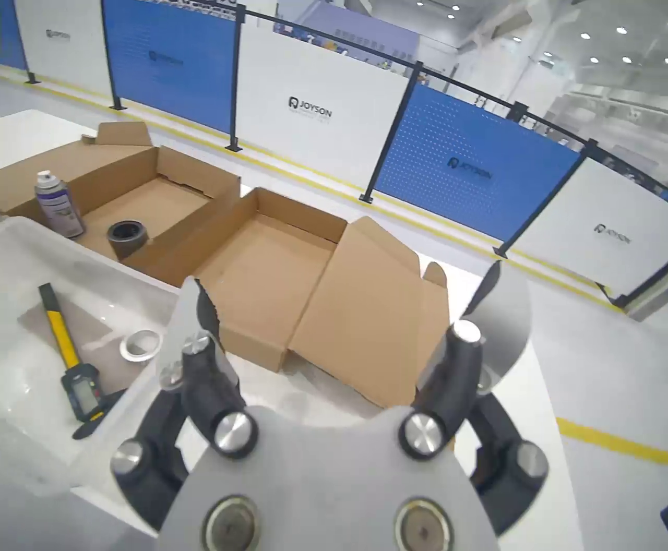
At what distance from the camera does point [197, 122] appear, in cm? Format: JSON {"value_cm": 250.9}
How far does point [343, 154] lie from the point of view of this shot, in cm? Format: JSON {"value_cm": 236.1}
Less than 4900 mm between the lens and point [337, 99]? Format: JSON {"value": true}
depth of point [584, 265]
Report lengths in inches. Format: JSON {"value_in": 89.7}
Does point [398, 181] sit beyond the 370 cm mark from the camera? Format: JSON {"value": false}
